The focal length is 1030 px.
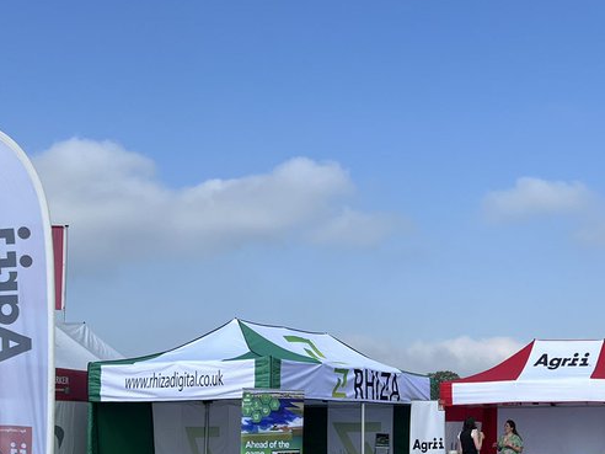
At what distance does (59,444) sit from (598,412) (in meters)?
9.51

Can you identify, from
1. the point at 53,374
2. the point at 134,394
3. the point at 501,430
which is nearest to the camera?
the point at 53,374

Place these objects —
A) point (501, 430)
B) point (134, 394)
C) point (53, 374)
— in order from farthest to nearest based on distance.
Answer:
point (501, 430) > point (134, 394) > point (53, 374)

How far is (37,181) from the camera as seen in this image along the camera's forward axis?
8121 mm

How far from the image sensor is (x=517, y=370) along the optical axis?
626 inches

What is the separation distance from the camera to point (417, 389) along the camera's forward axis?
16843mm

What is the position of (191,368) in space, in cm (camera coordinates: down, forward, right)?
(189, 1399, -145)

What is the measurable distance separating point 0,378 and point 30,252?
965 mm

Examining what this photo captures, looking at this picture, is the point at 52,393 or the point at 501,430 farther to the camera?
the point at 501,430

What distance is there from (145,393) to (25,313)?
21.1 feet

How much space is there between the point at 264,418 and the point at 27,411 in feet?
17.6

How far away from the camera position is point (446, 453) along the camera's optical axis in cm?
1713

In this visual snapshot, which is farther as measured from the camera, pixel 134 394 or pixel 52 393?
pixel 134 394

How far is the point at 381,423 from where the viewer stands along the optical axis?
58.1 ft

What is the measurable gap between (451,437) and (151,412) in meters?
6.36

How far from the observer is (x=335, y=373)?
14514 mm

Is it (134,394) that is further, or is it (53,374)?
(134,394)

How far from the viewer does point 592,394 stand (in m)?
15.1

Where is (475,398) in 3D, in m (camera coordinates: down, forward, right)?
(2.72, 16.10, 2.73)

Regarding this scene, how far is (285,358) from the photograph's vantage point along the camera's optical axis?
1377 cm

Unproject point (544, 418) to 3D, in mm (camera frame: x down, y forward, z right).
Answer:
(3582, 18743, 4488)

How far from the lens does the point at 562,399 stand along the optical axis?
49.8 ft

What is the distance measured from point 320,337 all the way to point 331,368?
92.6 inches
